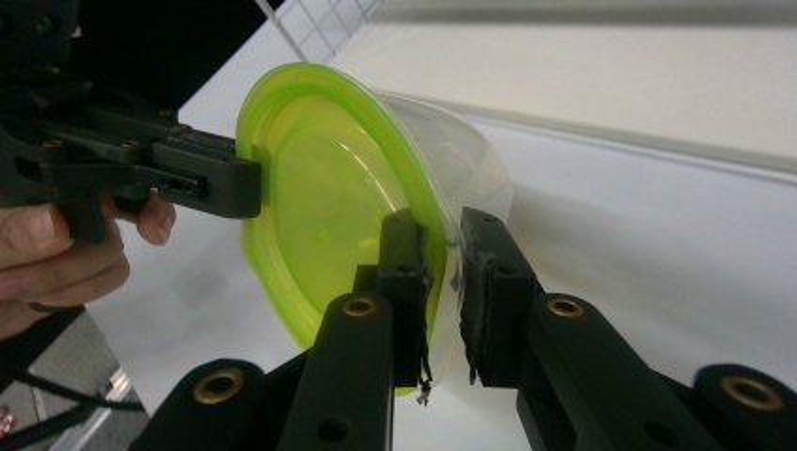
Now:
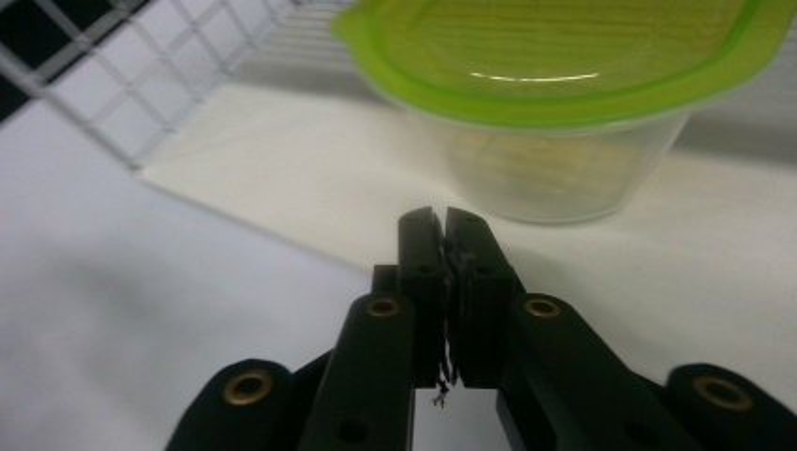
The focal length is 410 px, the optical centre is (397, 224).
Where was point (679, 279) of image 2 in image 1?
[614, 85]
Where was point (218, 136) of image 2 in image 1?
[364, 53]
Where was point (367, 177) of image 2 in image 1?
[454, 62]
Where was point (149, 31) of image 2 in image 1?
out of view
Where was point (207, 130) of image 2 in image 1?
[357, 51]
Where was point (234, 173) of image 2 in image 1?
[376, 70]
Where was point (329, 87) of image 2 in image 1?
[432, 18]
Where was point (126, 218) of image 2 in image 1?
hidden
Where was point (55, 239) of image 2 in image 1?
hidden
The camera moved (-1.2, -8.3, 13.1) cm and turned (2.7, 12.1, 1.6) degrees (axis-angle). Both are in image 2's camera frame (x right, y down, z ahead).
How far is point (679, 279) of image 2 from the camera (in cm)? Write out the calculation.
Same point in image 1: (614, 85)
Lens distortion: small
Without the rotation = (614, 85) rotated by (-2.7, -12.1, -1.6) degrees = (508, 112)
Parallax in x = 508 - 679 = -171 px
Pixels from centre = 508 - 397 = 111 px
Depth = (focal length * move right - pixels from centre * move ahead) / parallax = (410 * (-1.2) - 111 * 13.1) / (-171) = (-492 - 1454.1) / (-171) = -1946.1 / (-171) = 11.4 cm
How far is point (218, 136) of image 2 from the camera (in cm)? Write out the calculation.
Same point in image 1: (364, 53)
Lens distortion: small
Without the rotation = (364, 53) rotated by (-2.7, -12.1, -1.6) degrees = (271, 71)
Parallax in y = 71 - 136 = -65 px
Pixels from centre = 71 - 224 = -153 px
Depth = (focal length * move down - pixels from centre * move ahead) / parallax = (410 * (-8.3) - (-153) * 13.1) / (-65) = (-3403 - (-2004.3)) / (-65) = -1398.7 / (-65) = 21.5 cm
